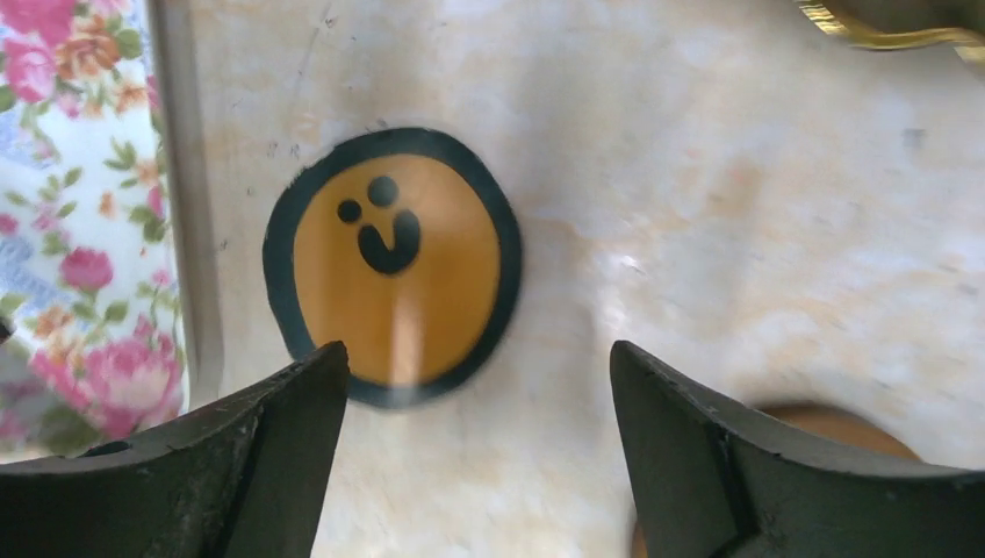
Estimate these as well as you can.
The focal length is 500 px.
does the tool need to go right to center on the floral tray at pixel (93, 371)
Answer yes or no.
No
